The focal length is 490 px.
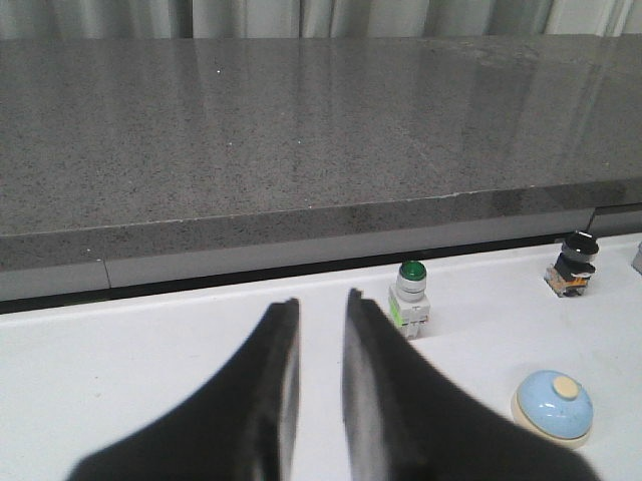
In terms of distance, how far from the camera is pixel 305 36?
1052 millimetres

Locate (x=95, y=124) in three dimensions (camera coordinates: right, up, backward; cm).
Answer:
(-29.2, 12.1, -63.9)

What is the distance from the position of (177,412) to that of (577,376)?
0.489 m

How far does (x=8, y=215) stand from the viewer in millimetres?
466

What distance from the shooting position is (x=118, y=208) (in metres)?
0.486

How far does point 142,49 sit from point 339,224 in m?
0.623

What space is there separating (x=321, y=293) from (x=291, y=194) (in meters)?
0.113

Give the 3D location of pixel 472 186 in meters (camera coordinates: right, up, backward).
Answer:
(0.169, 0.035, -0.553)

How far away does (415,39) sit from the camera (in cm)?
108.4

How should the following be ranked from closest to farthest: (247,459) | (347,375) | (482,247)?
(247,459) < (347,375) < (482,247)

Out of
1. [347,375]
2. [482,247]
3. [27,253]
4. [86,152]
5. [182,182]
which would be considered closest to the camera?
[347,375]

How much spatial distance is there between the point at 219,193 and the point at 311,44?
60.1 centimetres

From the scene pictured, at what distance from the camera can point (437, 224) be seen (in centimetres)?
55.4

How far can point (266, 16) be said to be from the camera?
3.298ft

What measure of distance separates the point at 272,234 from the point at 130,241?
0.448 feet

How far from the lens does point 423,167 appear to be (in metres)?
0.587

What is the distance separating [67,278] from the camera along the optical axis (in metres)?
0.499

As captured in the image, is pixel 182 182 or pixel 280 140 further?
pixel 280 140

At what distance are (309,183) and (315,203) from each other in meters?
0.042

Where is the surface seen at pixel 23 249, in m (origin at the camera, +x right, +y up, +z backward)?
(-0.272, -0.028, -0.453)

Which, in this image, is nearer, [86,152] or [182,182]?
[182,182]

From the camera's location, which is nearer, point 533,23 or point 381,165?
point 381,165

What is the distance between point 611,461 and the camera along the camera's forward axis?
396 mm
